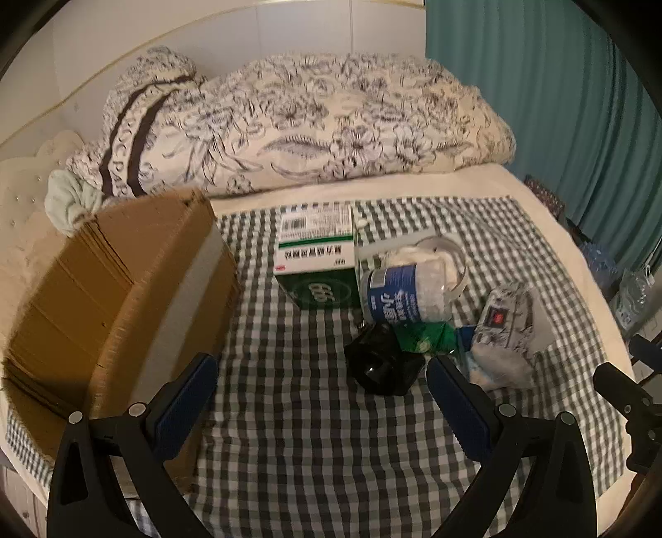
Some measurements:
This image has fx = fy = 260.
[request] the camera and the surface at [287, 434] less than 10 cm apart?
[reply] No.
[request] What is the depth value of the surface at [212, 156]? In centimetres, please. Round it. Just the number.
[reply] 41
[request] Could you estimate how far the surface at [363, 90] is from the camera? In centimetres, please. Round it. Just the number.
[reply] 51
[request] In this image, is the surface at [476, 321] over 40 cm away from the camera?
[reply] No.
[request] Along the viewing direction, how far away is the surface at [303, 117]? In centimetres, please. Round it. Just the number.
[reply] 42
